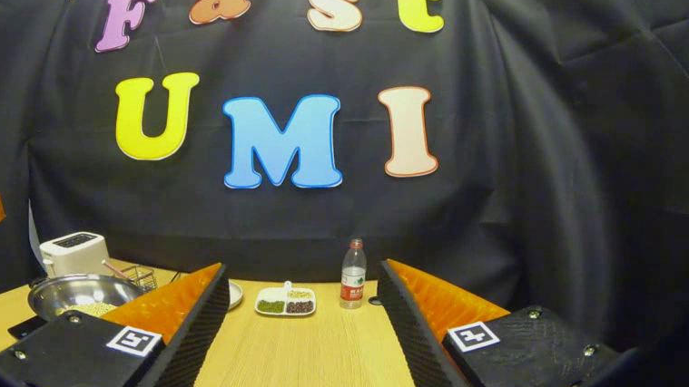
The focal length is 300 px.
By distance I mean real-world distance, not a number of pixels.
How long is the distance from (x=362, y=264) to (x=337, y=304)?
0.521ft

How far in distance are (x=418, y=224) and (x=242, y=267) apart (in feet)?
1.851

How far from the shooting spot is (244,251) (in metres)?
0.855

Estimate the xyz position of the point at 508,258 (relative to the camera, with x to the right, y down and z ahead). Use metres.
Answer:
(0.533, 0.258, 0.821)

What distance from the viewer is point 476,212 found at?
2.842 feet

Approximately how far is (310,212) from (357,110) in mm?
370

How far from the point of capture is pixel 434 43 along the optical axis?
81.9cm

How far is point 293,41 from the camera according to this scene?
0.785 metres

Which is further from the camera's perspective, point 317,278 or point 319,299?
point 317,278

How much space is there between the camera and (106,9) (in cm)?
62.1

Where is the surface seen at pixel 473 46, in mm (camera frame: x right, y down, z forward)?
(464, -532, 808)

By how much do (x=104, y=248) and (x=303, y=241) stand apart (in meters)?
0.631

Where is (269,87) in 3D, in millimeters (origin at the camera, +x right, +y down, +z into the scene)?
(-222, -359, 798)

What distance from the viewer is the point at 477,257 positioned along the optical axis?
86.3 cm

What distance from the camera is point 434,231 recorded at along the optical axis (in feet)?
2.909

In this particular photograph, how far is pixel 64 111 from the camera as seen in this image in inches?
25.69

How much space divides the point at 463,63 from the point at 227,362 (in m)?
1.130

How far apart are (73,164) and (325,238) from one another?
0.929m

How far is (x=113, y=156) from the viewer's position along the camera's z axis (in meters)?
0.744
